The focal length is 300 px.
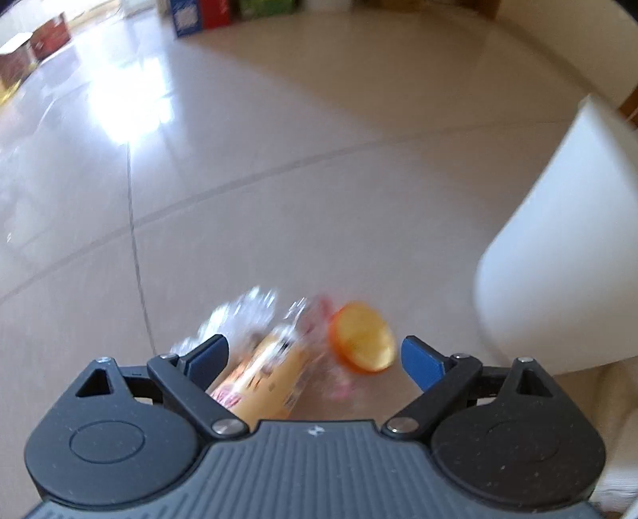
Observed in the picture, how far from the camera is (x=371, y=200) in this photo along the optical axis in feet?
1.32

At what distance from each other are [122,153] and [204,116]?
0.571 ft

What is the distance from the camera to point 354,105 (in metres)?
0.51

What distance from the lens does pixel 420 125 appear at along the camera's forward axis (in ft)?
1.61

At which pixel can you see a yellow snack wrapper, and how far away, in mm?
[262,371], 247 mm

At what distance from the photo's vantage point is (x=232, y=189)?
15.72 inches

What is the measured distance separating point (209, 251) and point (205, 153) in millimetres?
188

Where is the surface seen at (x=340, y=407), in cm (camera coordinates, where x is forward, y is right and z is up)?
(28.4, 2.3, -14.6)

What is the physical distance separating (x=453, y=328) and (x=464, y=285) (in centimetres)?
6.3

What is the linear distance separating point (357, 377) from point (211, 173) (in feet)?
1.15

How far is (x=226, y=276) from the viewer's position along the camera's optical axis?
0.34 meters

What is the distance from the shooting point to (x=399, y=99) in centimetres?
53.2

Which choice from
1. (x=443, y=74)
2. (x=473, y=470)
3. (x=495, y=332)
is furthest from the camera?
(x=443, y=74)

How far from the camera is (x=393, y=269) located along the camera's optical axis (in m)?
0.36

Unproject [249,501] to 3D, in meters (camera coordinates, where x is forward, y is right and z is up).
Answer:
(0.039, -0.012, -0.041)

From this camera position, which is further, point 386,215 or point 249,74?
point 249,74

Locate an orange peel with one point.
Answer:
[363,339]

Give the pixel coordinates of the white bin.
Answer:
[558,260]

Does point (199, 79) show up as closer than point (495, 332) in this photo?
No

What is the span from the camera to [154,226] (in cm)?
36.8
